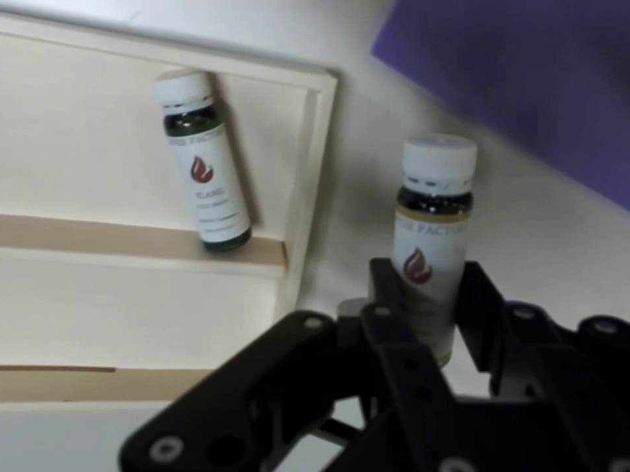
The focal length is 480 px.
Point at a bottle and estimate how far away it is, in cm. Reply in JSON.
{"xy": [193, 125], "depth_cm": 19.4}
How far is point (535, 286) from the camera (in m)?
0.30
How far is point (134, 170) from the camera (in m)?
0.22
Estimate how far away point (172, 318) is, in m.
0.26
